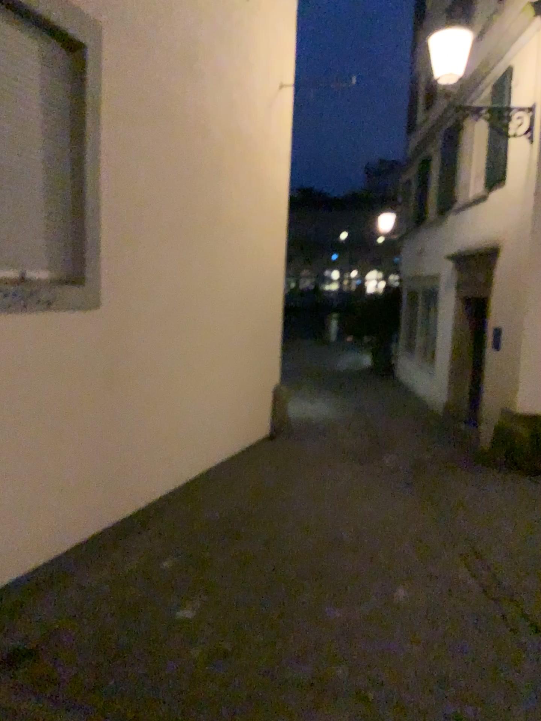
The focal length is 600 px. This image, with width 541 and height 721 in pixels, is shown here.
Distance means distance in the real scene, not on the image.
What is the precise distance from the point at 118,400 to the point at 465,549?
8.35ft

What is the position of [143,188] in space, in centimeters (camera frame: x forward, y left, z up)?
(400, 83, 108)

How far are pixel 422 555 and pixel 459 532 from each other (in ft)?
2.16

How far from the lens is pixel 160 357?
442 cm

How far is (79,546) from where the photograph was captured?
360 centimetres

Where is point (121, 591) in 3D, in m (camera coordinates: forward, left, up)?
(3.11, 0.76, -1.23)

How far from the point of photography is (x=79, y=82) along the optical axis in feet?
10.7

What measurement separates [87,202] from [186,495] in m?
2.48

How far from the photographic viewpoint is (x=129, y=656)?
2.51 m

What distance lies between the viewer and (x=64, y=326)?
127 inches

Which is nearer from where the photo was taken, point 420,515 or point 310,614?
point 310,614

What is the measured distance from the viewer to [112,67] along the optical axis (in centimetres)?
350

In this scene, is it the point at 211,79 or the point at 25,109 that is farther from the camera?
the point at 211,79

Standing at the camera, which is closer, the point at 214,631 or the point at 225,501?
the point at 214,631

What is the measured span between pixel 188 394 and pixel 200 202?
1575 mm

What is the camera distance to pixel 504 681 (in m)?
2.53

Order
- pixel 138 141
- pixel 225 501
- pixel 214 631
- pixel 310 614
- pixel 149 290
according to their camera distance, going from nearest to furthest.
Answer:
pixel 214 631 → pixel 310 614 → pixel 138 141 → pixel 149 290 → pixel 225 501

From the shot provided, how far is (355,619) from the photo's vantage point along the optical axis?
9.77 ft

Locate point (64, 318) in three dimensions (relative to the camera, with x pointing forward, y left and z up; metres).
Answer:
(3.23, 1.09, 0.18)

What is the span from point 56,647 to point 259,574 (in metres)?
1.24

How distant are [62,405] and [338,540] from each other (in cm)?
208

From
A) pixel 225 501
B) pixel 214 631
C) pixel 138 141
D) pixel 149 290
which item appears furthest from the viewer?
pixel 225 501

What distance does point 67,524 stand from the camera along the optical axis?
3.39 m
